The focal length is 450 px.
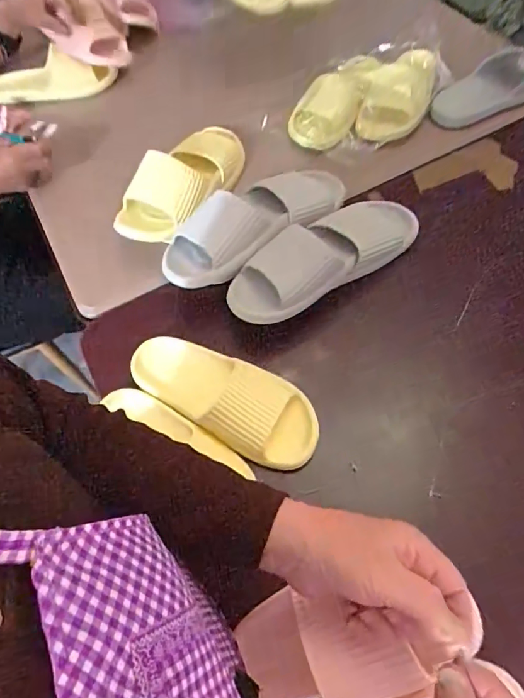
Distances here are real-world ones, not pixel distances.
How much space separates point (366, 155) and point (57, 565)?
2.396 feet

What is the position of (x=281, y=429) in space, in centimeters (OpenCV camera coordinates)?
(2.2, 9.3, 52.0)

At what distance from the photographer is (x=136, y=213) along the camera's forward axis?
2.185 feet

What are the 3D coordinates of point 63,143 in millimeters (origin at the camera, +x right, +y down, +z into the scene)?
(-416, -432, 945)

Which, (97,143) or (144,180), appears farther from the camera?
(97,143)

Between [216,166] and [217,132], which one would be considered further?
[217,132]

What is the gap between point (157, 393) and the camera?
0.554m

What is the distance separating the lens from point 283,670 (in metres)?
0.395

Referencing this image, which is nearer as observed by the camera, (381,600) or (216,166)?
(381,600)

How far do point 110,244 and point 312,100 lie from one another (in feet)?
1.730

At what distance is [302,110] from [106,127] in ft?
1.475

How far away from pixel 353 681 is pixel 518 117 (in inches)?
35.16

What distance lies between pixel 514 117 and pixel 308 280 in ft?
1.835

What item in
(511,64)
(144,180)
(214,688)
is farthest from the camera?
(511,64)

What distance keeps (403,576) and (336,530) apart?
46 millimetres

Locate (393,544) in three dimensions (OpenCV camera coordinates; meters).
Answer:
(0.080, 0.119, 0.274)

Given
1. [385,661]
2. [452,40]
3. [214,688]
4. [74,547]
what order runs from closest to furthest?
[74,547], [214,688], [385,661], [452,40]

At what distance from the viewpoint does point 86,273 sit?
104.6 centimetres

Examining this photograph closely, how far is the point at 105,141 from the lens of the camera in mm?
983

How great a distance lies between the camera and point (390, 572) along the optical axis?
26.5cm

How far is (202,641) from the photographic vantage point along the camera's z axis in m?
0.224

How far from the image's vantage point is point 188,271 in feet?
1.939

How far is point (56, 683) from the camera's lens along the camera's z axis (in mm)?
156
